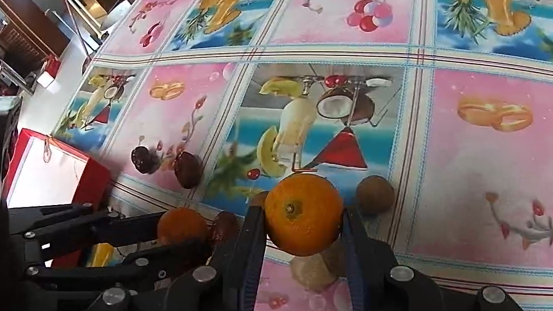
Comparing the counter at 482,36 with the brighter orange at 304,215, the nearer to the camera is the brighter orange.
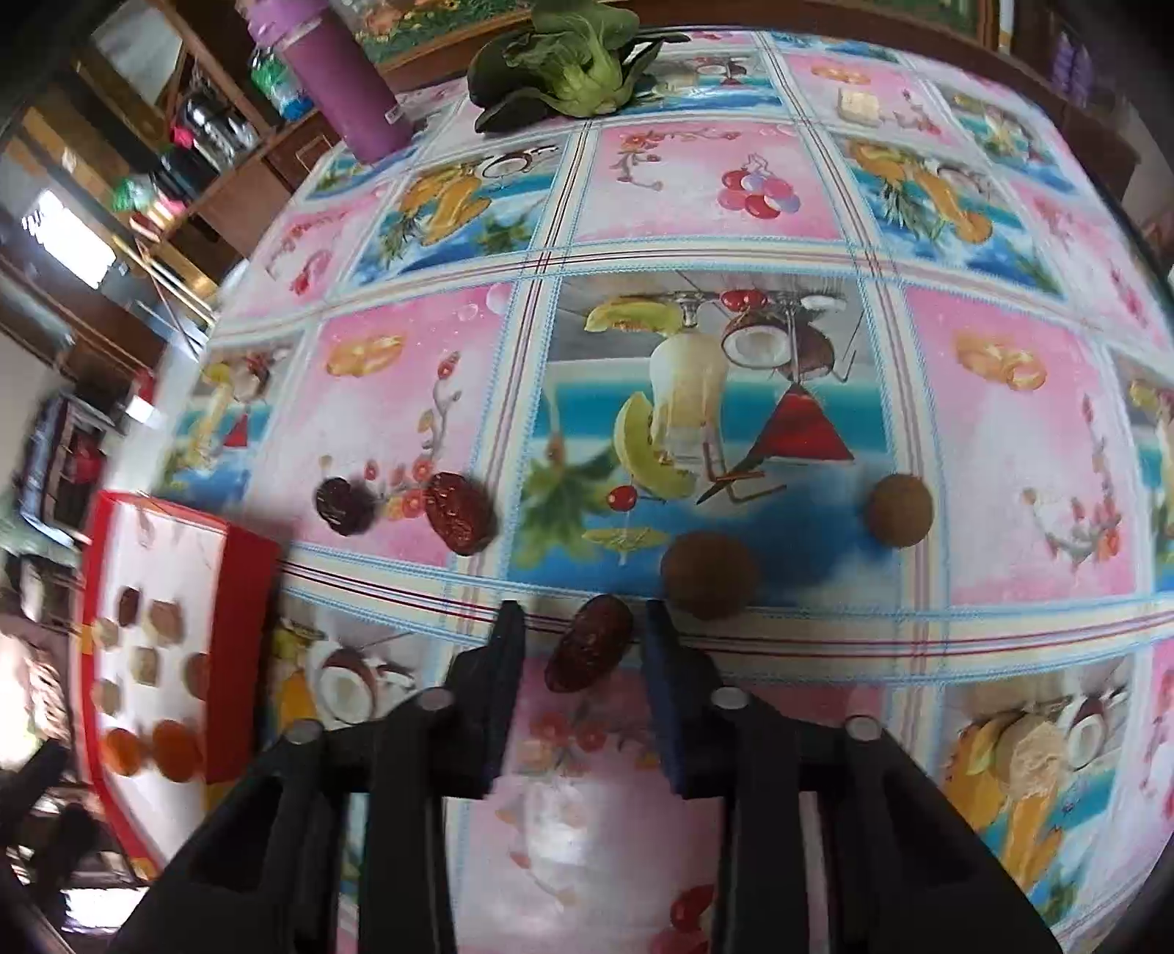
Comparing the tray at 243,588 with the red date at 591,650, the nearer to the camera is the red date.
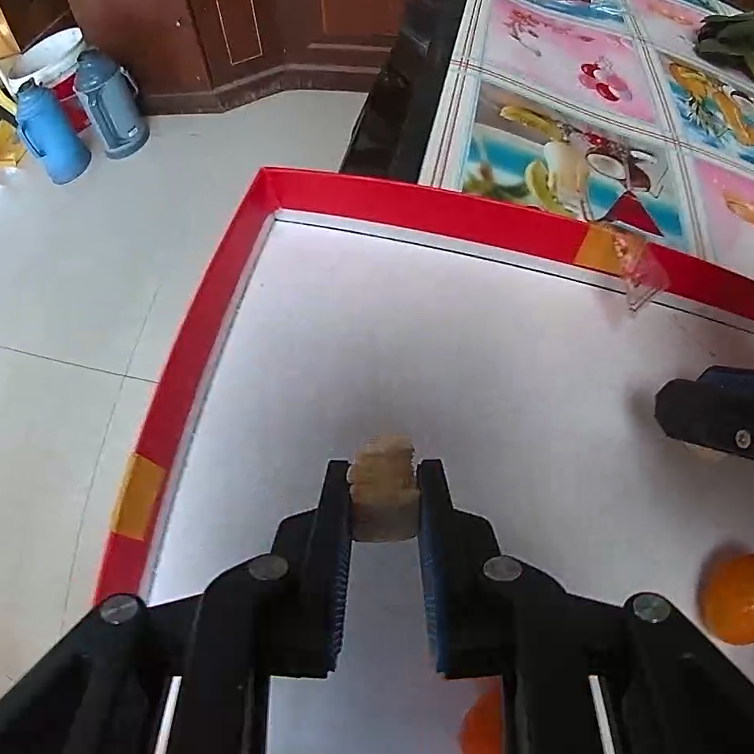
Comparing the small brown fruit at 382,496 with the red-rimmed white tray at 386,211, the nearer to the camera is the small brown fruit.
